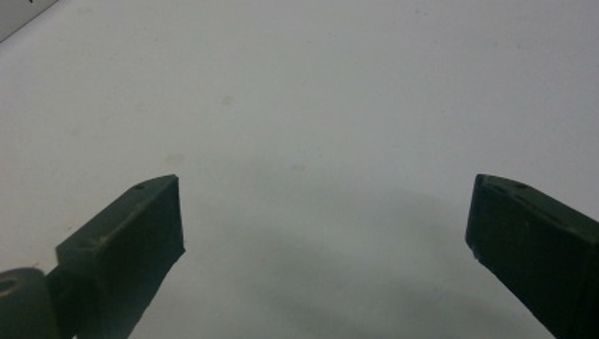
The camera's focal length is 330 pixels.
### What distance is the power strip at column 6, row 9 from the camera at?
A. 12.5 cm
B. 22.2 cm
B

### What distance is point column 375, row 23 from the camera at?
A. 22.2 cm
B. 99.9 cm
C. 47.2 cm
D. 211.9 cm
A

### What distance is point column 347, row 101 from the camera at?
A. 25.9 cm
B. 18.0 cm
C. 37.2 cm
D. 12.5 cm
B

### What distance is point column 333, row 252 from the camera at?
A. 46.3 cm
B. 24.6 cm
C. 87.0 cm
D. 13.1 cm
D

